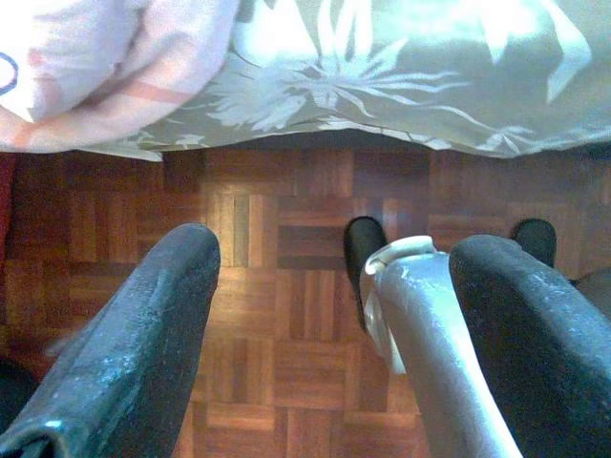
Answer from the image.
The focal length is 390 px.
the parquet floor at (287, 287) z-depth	0.68 meters
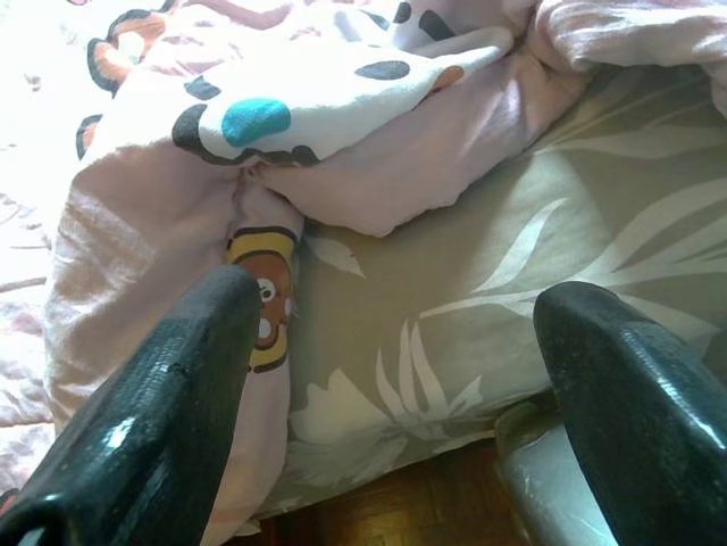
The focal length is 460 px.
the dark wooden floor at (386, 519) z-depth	0.60 meters
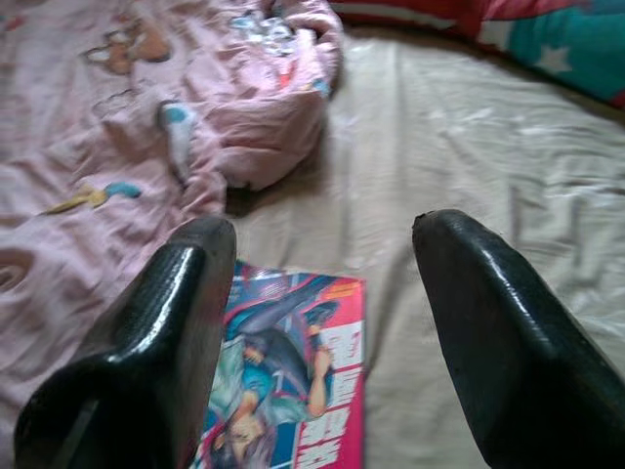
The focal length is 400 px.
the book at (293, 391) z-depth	0.33 meters
